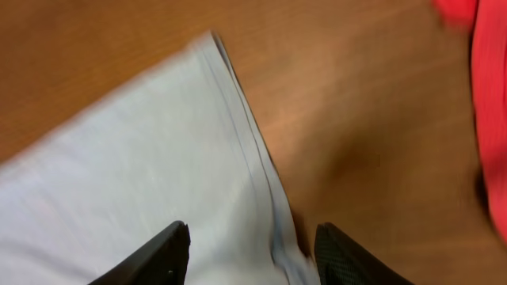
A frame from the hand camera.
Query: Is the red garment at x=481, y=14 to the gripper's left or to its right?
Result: right
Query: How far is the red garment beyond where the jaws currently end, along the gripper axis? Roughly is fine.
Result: 60 mm
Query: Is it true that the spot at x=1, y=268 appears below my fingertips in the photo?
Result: yes
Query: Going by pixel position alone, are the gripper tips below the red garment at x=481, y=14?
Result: yes
